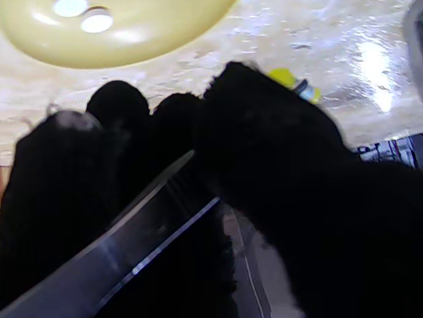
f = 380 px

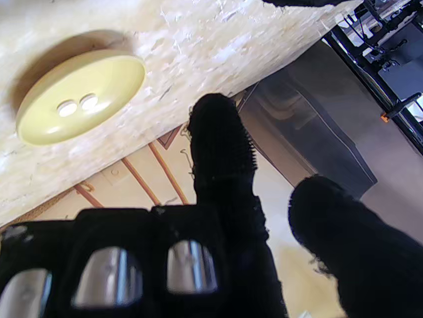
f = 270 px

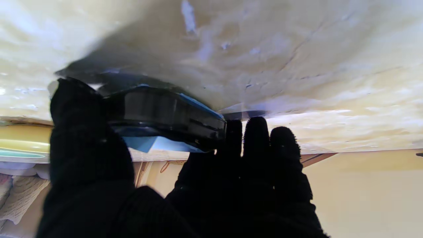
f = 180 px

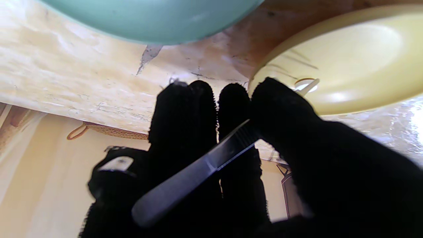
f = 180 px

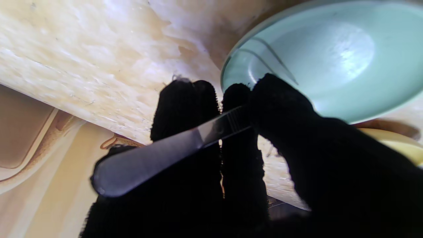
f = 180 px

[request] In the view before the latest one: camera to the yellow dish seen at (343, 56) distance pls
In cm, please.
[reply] 10.0
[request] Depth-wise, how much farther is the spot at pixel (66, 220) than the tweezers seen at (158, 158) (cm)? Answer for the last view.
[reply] 19.7
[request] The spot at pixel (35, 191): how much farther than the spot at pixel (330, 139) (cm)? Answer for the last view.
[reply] 18.9
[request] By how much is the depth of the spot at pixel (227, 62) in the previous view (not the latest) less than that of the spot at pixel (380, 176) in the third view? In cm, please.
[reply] 18.0
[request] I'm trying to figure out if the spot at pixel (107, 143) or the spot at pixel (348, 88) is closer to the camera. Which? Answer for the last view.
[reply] spot at pixel (348, 88)
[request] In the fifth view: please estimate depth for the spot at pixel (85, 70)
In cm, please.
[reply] 18.2
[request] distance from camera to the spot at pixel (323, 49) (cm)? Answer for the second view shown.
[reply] 90.7
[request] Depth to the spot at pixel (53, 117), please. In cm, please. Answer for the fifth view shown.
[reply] 28.8
